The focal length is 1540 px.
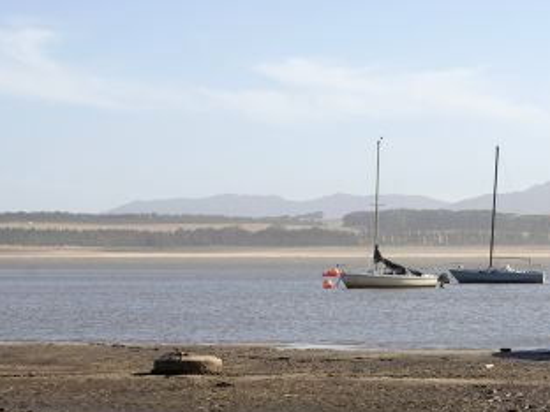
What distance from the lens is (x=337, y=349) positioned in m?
36.2

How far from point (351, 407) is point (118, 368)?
875cm

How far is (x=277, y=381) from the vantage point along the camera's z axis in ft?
86.4

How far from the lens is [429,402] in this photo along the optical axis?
2254cm

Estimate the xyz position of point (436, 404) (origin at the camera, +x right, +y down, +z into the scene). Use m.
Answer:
(2.34, 2.89, 22.28)

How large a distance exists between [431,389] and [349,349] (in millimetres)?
11663

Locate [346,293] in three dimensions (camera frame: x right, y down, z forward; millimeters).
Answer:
(3539, 4341, 76764)

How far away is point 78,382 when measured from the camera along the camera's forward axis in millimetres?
26324

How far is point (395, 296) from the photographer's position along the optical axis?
73102 millimetres

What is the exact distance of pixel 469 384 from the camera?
25.5 metres

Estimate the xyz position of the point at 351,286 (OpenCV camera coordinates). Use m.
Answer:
(3.95, 4.14, 79.68)

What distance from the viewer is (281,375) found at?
90.6ft

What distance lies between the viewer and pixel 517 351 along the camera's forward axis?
113 ft

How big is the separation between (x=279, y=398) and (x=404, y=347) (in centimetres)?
1373

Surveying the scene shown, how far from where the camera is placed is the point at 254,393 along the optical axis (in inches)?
952
